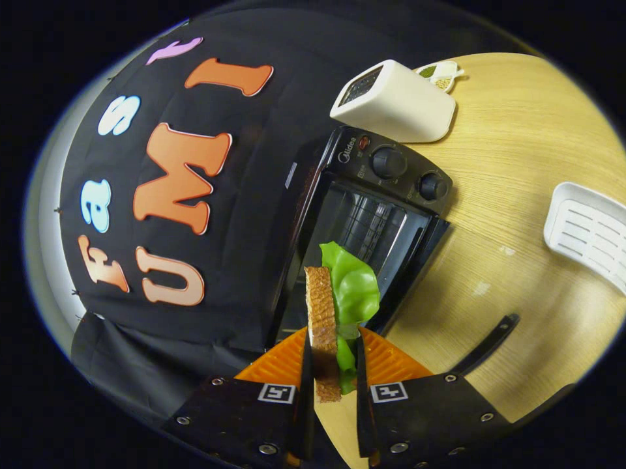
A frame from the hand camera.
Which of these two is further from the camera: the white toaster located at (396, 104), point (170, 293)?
Point (170, 293) is further away.

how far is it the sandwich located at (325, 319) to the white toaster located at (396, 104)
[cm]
approx 30.1 centimeters

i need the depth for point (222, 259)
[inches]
Around 27.7 inches.

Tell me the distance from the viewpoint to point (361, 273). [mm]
Looks like 130 millimeters.

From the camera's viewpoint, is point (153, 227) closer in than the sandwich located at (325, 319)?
No.

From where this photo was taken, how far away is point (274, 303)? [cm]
Roughly 24.3 centimeters from the viewpoint.

